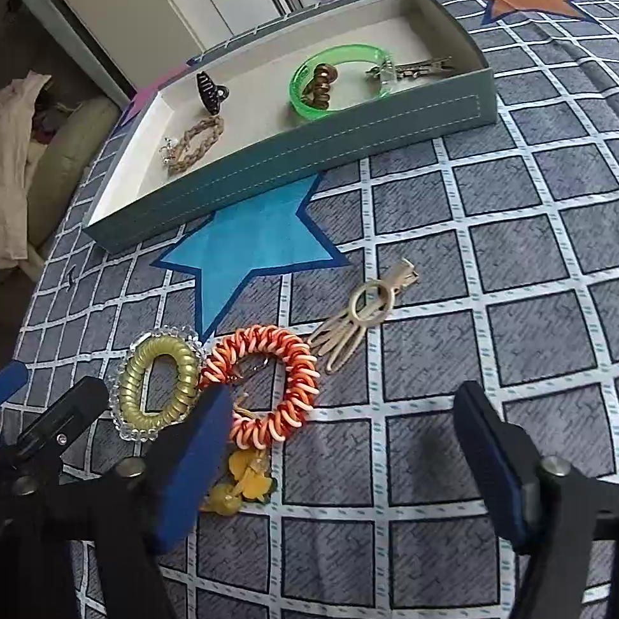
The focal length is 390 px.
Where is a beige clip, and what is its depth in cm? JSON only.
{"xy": [367, 313], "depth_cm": 16.1}
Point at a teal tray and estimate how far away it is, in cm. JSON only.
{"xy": [351, 134], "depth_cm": 19.7}
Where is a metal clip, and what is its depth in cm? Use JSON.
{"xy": [418, 68], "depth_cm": 23.1}
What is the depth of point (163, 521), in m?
0.06
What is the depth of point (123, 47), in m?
0.83
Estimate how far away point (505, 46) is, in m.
0.23
